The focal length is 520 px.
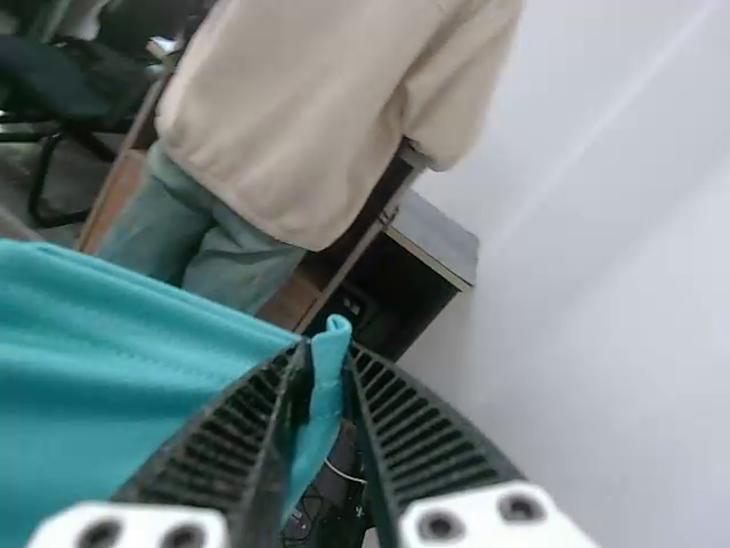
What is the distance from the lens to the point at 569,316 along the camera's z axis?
1.247m

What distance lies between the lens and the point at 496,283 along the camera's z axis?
1449 mm

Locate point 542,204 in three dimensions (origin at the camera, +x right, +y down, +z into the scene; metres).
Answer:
(0.492, -0.170, 1.396)

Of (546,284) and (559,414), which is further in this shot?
(546,284)

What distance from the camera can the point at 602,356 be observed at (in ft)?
3.501

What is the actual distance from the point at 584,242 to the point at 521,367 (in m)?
0.355

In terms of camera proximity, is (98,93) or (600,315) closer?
(600,315)

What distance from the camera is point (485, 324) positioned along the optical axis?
144.3 centimetres

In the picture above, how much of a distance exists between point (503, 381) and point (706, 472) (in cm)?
59.3

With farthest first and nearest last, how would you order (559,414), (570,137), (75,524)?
1. (570,137)
2. (559,414)
3. (75,524)

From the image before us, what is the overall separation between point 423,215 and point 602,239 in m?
0.450

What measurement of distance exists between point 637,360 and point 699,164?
0.537 meters

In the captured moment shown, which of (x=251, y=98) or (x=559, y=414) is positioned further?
(x=559, y=414)

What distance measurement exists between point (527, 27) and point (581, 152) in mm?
361

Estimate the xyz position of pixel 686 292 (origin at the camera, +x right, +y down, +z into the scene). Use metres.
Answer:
(0.624, 0.047, 0.994)

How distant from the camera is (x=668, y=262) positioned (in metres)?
1.089

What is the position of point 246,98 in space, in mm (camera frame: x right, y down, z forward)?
(-162, -245, 752)

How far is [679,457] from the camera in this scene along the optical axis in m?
0.777

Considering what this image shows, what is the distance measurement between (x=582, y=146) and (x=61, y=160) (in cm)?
159.5

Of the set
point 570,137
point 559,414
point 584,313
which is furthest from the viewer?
point 570,137

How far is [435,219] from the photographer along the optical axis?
1.433m

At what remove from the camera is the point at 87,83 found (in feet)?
4.729

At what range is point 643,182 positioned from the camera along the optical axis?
1.266 metres
